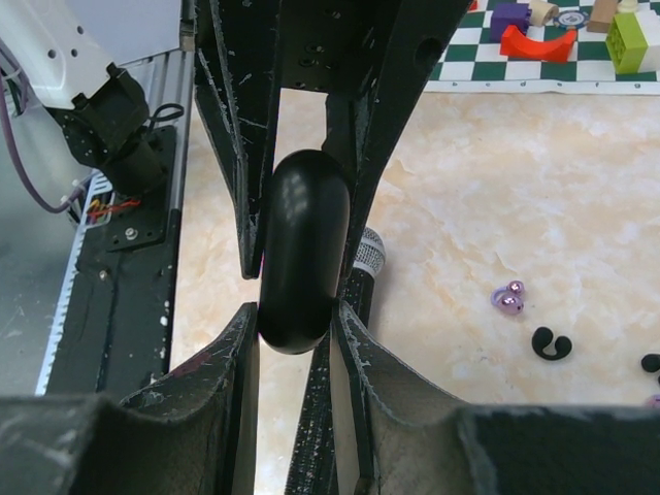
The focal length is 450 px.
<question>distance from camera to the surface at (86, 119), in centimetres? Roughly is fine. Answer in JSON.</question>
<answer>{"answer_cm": 41}</answer>
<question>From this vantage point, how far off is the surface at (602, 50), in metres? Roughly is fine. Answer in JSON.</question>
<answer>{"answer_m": 0.52}</answer>
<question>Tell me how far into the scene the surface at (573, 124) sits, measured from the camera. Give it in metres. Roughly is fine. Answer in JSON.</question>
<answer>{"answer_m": 0.47}</answer>
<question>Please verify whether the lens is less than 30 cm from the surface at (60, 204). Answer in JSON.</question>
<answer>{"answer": false}</answer>
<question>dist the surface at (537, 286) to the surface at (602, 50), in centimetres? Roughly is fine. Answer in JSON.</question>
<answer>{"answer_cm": 33}</answer>
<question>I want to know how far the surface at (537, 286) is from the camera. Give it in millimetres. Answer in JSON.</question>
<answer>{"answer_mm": 375}</answer>
